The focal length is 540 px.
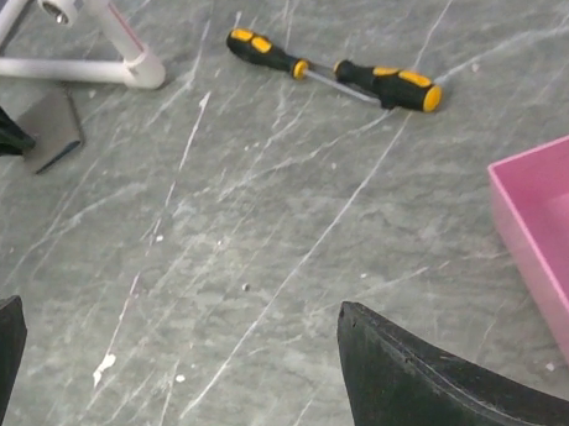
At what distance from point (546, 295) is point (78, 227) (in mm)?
438

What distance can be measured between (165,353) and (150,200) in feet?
0.546

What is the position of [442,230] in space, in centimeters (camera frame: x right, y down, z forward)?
(11.6, 1.4, 42.6)

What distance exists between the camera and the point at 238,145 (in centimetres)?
53.5

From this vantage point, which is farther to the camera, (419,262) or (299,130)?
(299,130)

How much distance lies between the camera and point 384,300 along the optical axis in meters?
0.414

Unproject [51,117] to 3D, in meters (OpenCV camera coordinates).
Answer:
(-0.300, -0.124, 0.660)

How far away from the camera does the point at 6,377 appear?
12.4cm

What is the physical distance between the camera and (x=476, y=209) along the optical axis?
16.72 inches

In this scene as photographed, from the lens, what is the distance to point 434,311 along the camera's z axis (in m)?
0.399

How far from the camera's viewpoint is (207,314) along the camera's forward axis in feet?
1.502

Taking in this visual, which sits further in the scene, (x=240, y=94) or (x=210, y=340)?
(x=240, y=94)

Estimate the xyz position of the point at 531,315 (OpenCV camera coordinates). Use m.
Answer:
(0.160, 0.068, 0.379)

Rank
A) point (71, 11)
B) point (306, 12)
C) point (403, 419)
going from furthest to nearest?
point (306, 12)
point (71, 11)
point (403, 419)

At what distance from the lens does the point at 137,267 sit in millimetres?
507

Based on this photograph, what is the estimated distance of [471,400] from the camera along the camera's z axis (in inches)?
3.24

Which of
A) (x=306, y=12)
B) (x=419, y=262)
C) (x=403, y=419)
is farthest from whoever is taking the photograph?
(x=306, y=12)

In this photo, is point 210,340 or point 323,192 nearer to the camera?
point 210,340

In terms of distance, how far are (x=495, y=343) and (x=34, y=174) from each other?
532 mm

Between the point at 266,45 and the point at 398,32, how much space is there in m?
0.124

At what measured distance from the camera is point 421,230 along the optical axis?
0.431 meters

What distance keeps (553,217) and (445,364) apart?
339 millimetres

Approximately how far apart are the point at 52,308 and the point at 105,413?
137mm
